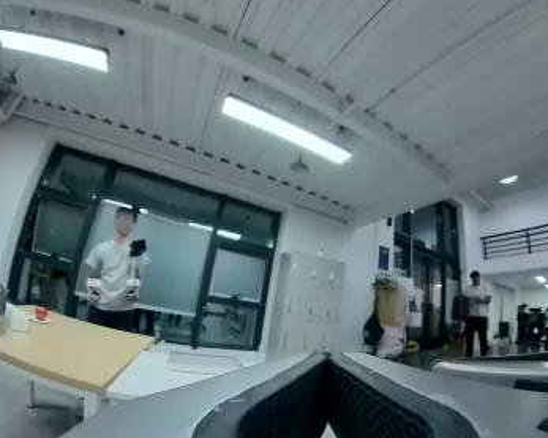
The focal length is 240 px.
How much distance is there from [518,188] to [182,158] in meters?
8.359

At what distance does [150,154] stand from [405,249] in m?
5.086

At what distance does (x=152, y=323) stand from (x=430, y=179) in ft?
13.147

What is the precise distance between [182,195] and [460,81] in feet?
11.464

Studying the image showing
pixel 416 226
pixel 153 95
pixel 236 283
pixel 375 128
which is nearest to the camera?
pixel 375 128

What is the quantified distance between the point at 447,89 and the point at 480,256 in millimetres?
6814

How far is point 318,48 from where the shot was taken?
1.528 meters

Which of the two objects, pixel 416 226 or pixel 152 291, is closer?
pixel 152 291

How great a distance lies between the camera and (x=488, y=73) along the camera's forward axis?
46.59 inches

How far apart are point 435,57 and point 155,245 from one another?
11.707ft

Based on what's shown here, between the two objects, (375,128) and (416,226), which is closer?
(375,128)

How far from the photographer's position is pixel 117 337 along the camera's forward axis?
1300mm

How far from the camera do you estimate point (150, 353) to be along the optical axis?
44.94 inches

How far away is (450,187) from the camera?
228.2 centimetres

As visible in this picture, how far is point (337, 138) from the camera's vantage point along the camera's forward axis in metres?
2.393

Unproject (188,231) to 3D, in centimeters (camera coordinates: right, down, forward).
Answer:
(-119.0, 16.7, 333.0)

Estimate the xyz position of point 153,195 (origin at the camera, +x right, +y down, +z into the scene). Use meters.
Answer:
(-1.688, -0.340, 3.300)

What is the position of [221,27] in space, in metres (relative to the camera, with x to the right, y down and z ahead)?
(-0.426, -1.372, 1.511)

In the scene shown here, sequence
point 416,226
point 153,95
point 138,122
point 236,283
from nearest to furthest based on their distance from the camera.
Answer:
point 153,95, point 138,122, point 236,283, point 416,226

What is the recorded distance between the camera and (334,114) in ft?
5.997

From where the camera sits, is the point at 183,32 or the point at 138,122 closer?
the point at 183,32

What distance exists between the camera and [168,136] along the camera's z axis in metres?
2.953

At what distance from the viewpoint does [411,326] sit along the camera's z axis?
10.900 feet
